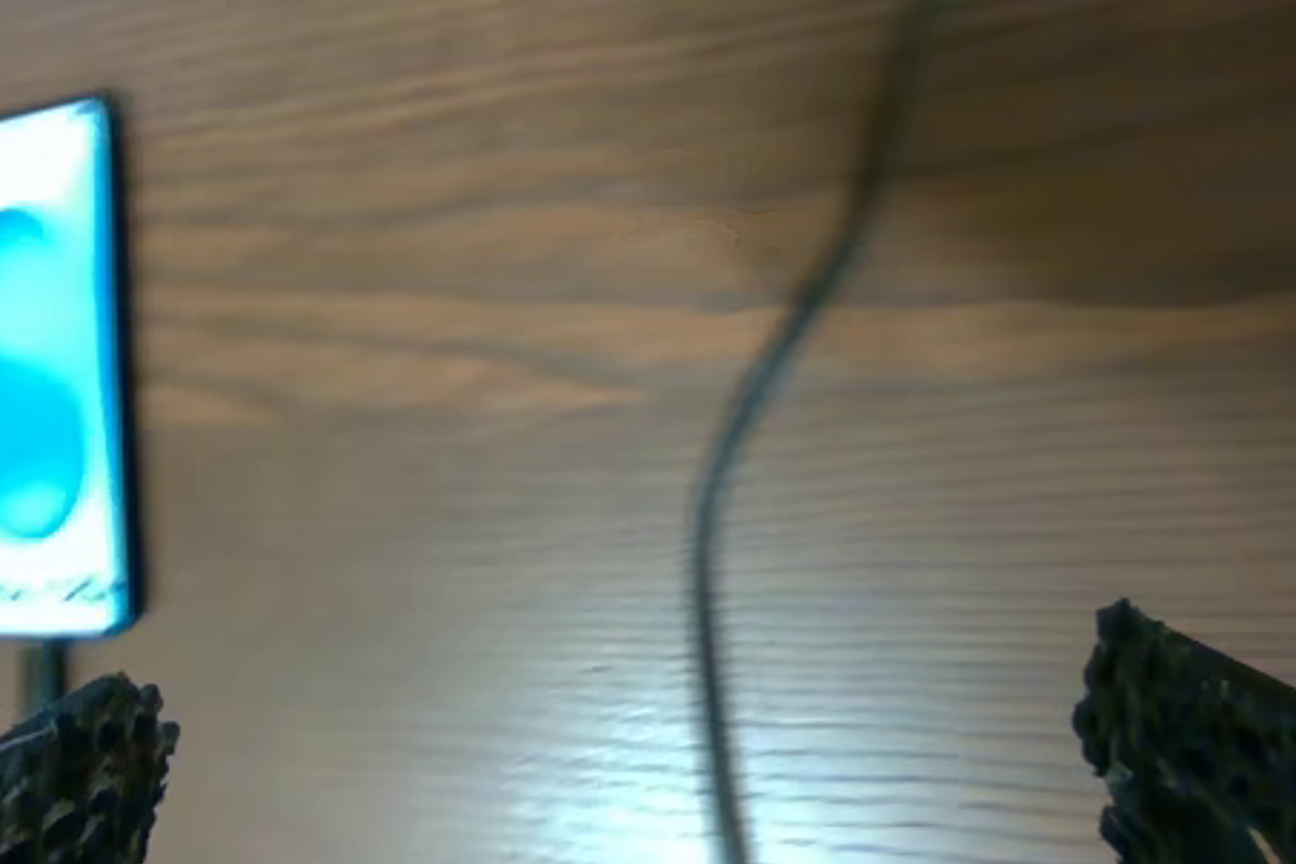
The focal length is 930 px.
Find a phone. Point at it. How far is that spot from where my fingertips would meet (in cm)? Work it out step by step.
Where the fingertips would meet: pixel (581, 731), depth ~ 9.5 cm
Phone: pixel (24, 170), depth ~ 27.6 cm
Forward = object depth - fingertip depth = 27.6 - 9.5 = 18.1 cm
Right of the fingertips ~ -16.7 cm
Down from the fingertips ~ -10.1 cm
Distance = sqrt(forward**2 + right**2 + down**2) = sqrt(18.1**2 + (-16.7)**2 + (-10.1)**2) = 26.6 cm
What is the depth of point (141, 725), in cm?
9.4
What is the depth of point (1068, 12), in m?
0.20
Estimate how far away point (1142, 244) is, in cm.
19.0
